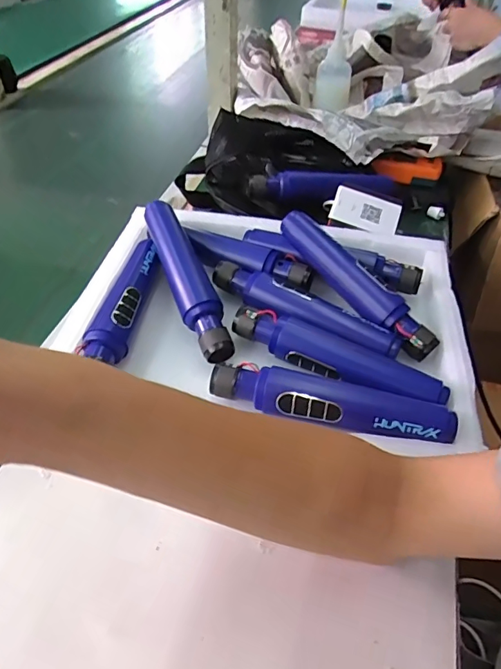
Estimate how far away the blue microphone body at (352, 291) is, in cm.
45.3
